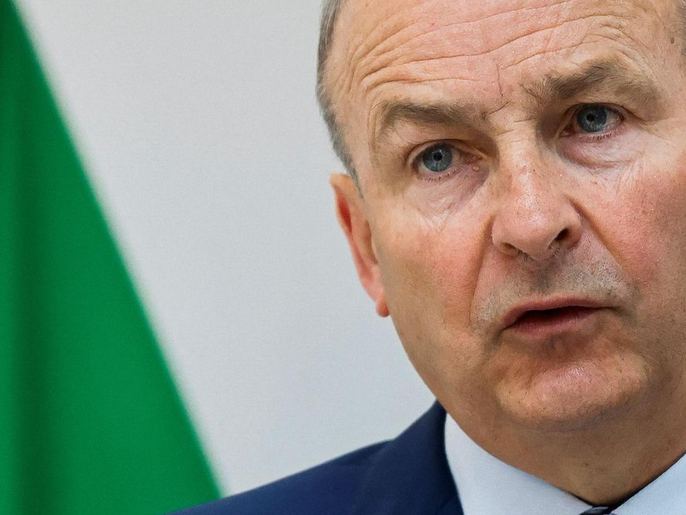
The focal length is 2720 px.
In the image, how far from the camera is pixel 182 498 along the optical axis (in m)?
4.41

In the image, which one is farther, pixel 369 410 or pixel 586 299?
pixel 369 410

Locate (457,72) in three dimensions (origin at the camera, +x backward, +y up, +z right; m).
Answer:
(-2.98, 0.20, 0.13)

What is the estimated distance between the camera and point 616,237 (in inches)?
112

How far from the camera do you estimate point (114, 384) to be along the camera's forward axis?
4.39 m

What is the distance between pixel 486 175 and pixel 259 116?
2.48m

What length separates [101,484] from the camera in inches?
170

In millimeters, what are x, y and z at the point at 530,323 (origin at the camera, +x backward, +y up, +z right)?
(-2871, -69, 198)

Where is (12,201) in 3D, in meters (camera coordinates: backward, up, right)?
(-4.50, 0.09, -0.54)

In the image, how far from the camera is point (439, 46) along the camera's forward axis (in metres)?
3.01

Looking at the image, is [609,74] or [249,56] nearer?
[609,74]

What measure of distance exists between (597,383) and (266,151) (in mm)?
2652

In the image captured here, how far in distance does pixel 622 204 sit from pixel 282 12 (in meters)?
2.73

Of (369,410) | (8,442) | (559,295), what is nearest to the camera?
(559,295)

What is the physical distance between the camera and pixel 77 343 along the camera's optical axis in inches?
174

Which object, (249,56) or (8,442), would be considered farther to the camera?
(249,56)

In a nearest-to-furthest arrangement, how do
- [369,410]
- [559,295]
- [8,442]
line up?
[559,295]
[8,442]
[369,410]

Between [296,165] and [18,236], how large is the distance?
1.09 m

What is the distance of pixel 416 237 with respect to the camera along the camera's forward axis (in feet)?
9.95

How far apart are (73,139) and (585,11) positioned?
1.89 m

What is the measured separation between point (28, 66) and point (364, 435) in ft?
3.82

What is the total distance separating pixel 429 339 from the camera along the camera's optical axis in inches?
120

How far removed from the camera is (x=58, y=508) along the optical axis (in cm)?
434
